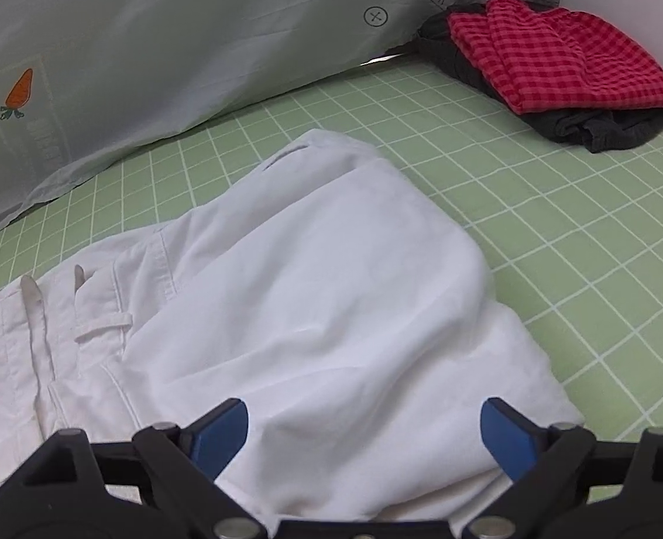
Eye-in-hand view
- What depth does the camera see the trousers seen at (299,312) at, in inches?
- 9.1 inches.
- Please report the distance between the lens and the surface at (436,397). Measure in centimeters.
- 17.5 centimeters.
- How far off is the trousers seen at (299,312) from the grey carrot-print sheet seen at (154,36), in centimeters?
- 37.8 centimeters.
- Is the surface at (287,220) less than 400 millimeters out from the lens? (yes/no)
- Yes.
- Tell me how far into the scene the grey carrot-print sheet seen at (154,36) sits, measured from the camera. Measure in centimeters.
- 40.6 centimeters.
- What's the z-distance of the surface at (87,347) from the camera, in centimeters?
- 27.3 centimeters.
